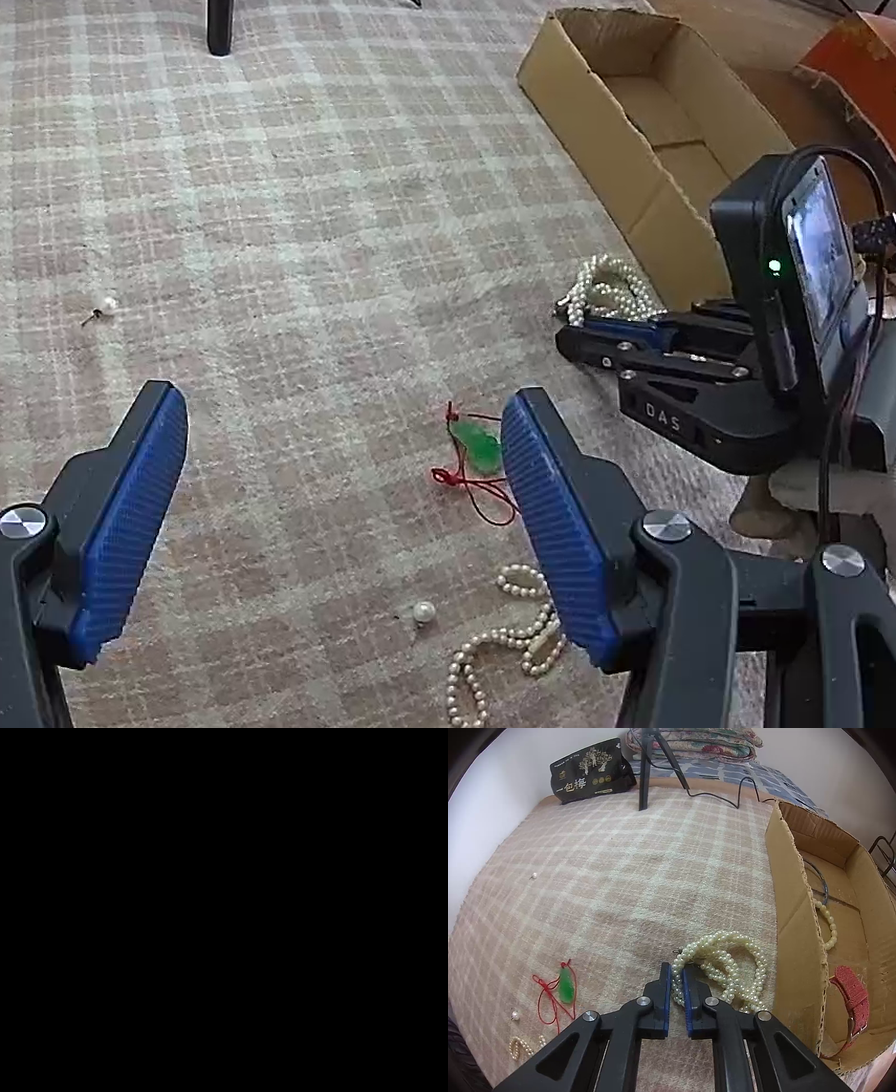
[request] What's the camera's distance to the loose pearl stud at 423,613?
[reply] 25.4 centimeters
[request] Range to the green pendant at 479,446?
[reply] 30.0 centimeters
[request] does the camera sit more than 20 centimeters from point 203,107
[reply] yep
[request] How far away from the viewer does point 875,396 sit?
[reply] 21.0 centimeters
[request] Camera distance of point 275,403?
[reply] 27.3 centimeters
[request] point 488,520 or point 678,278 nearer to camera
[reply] point 488,520
